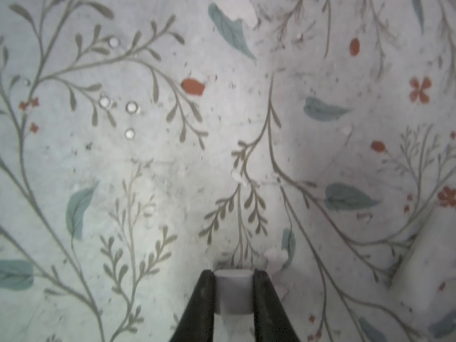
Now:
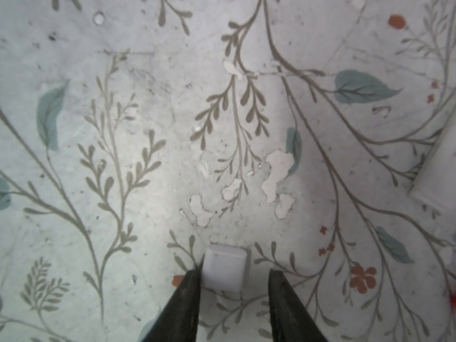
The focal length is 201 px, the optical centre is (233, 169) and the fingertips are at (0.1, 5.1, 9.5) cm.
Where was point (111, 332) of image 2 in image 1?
out of view
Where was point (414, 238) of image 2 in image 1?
[393, 329]
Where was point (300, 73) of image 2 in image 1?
[295, 184]
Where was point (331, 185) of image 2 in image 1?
[320, 278]
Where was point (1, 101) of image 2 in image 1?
[38, 197]
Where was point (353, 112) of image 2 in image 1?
[340, 217]
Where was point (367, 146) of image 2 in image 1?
[352, 246]
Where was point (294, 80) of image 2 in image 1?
[290, 189]
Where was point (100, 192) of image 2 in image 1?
[115, 277]
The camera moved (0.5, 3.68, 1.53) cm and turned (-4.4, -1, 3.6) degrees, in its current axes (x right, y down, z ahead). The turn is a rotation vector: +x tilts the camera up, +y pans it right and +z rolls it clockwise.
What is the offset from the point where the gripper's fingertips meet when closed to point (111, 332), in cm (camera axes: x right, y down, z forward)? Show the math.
In image 1: out of view, so can't triangulate
Estimated depth ~ 9.9 cm
Right of the camera ~ -6.1 cm
Down from the camera ~ 7.5 cm
Offset = (right, down, depth) - fingertips = (-6.1, 7.5, 9.9) - (0.1, 5.1, 9.5) = (-6.2, 2.4, 0.4) cm
If I closed now, would that point be between the fingertips? no
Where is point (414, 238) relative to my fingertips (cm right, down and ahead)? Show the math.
In image 1: (393, 329)
Lens distortion: small, but non-square pixels can throw off triangulation
Estimated depth ~ 10.3 cm
Right of the camera ~ 9.3 cm
Down from the camera ~ 3.3 cm
Offset = (right, down, depth) - fingertips = (9.3, 3.3, 10.3) - (0.1, 5.1, 9.5) = (9.2, -1.8, 0.8) cm
If I closed now, would that point be between the fingertips? no
